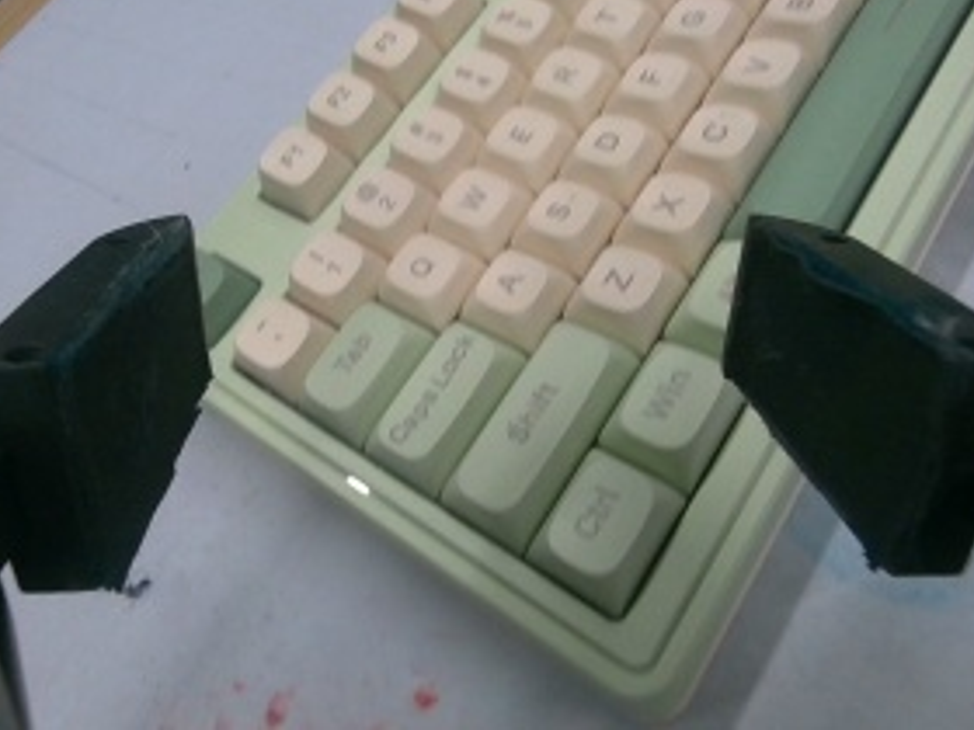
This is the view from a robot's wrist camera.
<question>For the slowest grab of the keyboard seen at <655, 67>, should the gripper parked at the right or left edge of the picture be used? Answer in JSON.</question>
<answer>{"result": "left"}</answer>
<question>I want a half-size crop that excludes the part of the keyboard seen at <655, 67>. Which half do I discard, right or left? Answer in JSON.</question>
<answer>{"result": "right"}</answer>
